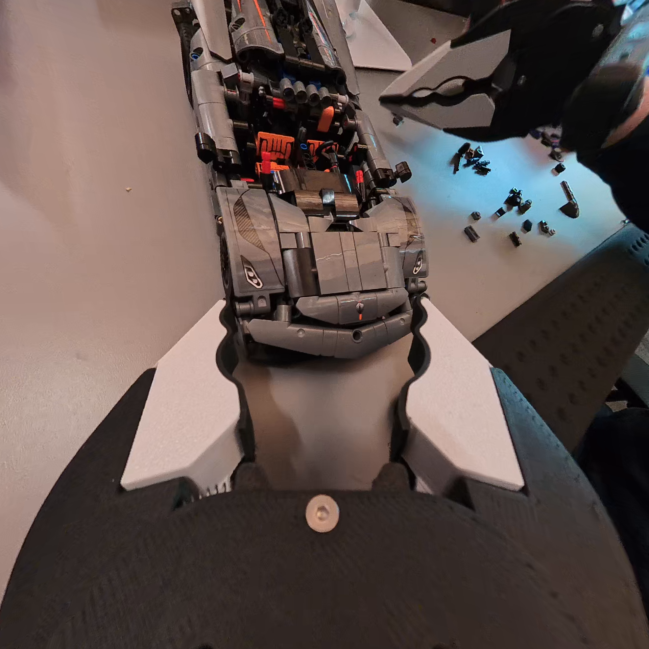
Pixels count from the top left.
Tell me the distance from the camera to the spot at <197, 394>. [centimetres] Use a full sentence.
Measured from the camera, the spot at <197, 394> is 7.8 centimetres away.
I'd like the distance from the camera to the spot at <214, 484>. [centimetres] Use a full sentence.
Looking through the camera, the spot at <214, 484> is about 6.7 centimetres away.
how far away is the spot at <9, 153> from the camera in this shot
[centimetres] Use a full sentence.
Measured from the camera, the spot at <9, 153> is 15.1 centimetres away.
Out of the spot at <73, 311> and the spot at <463, 111>, which is closer in? Use a full sentence.
Between the spot at <73, 311> and the spot at <463, 111>, the one that comes first in depth is the spot at <73, 311>.
Can you measure the spot at <214, 484> to the spot at <463, 111>, in centimetres? Use a full sentence.
The Euclidean distance from the spot at <214, 484> to the spot at <463, 111> measures 32.2 centimetres.
Where along the depth axis is the spot at <156, 437>, counting from the camera, in centimetres? Use a full sentence.
From the viewpoint of this photo, the spot at <156, 437> is 6.6 centimetres away.
Find the depth of the spot at <531, 454>. [centimetres] Use a full sentence.
The distance between the lens and the spot at <531, 454> is 6.2 centimetres.
